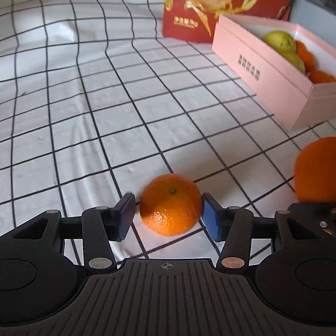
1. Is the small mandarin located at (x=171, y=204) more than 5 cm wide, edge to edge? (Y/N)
N
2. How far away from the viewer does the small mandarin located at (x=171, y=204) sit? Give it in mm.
The small mandarin located at (x=171, y=204) sits about 120 mm away.
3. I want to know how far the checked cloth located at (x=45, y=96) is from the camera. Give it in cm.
About 24.9 cm.
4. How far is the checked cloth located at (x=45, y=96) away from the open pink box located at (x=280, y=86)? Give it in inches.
About 11.1 in.
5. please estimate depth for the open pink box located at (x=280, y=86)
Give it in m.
I'd estimate 0.228 m.
